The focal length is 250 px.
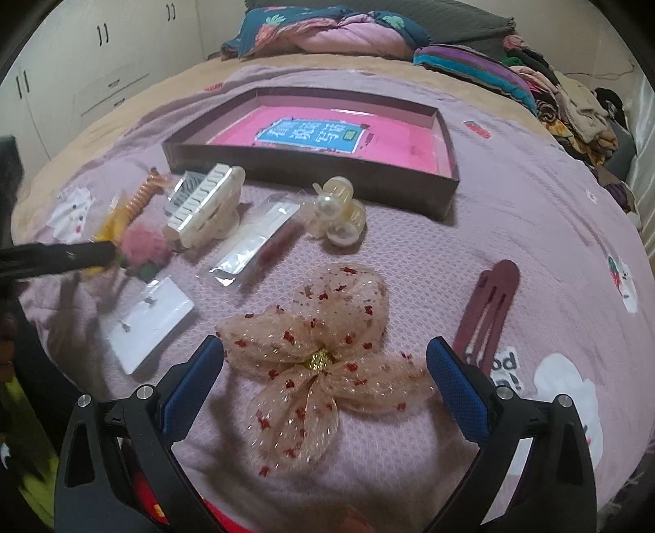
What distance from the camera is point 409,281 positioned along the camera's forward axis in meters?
0.158

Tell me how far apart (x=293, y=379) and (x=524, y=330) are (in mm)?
158

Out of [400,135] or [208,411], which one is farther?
[400,135]

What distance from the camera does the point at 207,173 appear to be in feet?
0.741

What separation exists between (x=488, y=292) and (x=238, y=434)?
6.79 inches

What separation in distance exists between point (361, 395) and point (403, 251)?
10.8cm

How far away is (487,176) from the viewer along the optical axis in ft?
0.789

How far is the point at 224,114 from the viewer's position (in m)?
0.297

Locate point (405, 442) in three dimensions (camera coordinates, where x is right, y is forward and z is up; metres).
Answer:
(0.041, 0.101, -0.088)

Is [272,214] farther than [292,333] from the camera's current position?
Yes

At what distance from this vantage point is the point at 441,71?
0.756 m

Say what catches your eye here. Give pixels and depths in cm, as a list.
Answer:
- maroon hair clip (487, 308): 14.0 cm
- beige tulle bow (324, 349): 11.4 cm

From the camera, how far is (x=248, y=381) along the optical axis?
119 millimetres

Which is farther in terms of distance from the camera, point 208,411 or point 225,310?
point 225,310

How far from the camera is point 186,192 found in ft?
0.610

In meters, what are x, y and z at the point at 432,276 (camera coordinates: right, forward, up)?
(0.072, 0.160, -0.005)

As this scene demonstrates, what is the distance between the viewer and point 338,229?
164 millimetres

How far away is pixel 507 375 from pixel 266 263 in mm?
176
